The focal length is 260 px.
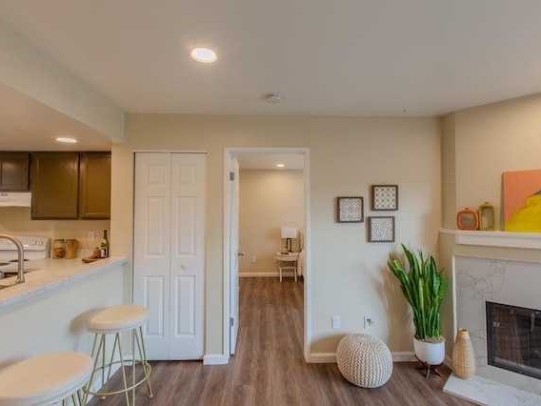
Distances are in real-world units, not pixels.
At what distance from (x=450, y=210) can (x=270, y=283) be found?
3684 mm

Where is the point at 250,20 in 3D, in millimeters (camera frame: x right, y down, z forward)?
(-100, -932, 1310)

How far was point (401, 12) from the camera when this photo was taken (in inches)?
49.2

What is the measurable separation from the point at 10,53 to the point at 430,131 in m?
3.29

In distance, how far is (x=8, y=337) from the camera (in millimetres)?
1439

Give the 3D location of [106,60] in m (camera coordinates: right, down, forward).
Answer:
(-1.06, -0.92, 1.67)

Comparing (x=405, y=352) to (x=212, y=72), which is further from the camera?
(x=405, y=352)

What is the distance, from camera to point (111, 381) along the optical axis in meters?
2.23

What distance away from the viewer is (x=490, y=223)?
2.30m

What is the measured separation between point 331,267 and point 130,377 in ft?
6.92

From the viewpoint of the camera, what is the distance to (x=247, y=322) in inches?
136

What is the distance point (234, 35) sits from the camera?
4.65 feet

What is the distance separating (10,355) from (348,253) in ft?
8.37

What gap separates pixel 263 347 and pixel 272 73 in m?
2.70

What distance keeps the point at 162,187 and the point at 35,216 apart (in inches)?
64.5

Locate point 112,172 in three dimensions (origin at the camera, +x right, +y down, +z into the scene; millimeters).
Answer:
(-1557, -305, 2541)

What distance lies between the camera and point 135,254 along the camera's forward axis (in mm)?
2547

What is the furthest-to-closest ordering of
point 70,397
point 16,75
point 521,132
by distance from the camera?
point 521,132 → point 70,397 → point 16,75

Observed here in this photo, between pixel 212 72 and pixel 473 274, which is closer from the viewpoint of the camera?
pixel 212 72

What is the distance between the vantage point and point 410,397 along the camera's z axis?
6.73 feet

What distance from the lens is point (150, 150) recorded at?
2.56 m

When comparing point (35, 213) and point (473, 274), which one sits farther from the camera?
point (35, 213)

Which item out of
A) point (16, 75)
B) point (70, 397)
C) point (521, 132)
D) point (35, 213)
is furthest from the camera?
point (35, 213)
